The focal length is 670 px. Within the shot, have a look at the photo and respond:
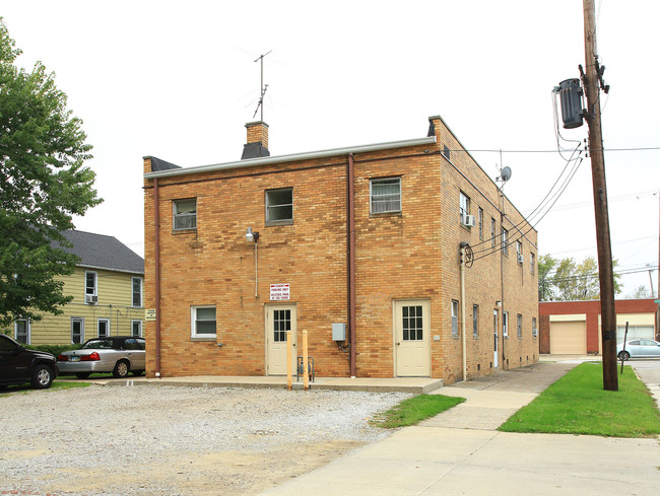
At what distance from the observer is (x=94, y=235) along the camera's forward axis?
1486 inches

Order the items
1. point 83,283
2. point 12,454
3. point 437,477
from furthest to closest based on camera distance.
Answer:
point 83,283
point 12,454
point 437,477

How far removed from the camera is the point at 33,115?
21.9 m

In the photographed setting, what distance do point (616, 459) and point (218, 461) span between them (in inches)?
192

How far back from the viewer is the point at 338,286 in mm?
17422

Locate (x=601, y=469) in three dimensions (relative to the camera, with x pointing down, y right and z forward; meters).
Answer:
(2.52, 3.10, 7.65)

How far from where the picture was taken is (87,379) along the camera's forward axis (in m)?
20.9

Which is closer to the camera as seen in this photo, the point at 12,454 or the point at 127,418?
the point at 12,454

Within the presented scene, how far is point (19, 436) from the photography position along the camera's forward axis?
405 inches

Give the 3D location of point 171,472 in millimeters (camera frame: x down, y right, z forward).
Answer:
(2568, -1818, 7680)

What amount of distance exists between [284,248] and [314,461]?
1034cm

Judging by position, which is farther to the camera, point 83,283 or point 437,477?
point 83,283

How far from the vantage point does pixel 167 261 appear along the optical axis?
19812mm

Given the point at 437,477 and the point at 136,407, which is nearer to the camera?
the point at 437,477

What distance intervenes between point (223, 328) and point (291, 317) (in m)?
2.13

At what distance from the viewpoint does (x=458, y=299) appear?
1820 cm

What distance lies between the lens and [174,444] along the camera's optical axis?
945cm

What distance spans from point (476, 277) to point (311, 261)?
5470 mm

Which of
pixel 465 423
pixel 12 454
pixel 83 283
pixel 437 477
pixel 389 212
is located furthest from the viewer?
pixel 83 283

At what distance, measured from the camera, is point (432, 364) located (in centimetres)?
1642

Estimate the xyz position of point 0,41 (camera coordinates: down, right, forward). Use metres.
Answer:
(-6.73, -10.70, 21.80)

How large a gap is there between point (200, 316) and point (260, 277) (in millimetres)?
2341

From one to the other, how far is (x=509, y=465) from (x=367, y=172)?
10.6m
